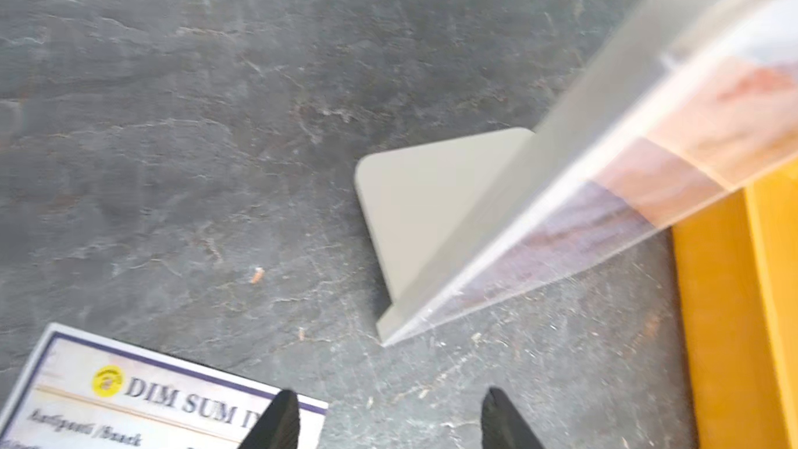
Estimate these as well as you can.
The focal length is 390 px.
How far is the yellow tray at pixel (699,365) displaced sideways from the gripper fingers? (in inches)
right 9.0 in
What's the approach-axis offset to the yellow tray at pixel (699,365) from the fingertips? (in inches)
5.4 in
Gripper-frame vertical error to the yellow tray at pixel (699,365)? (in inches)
down 5.8 in
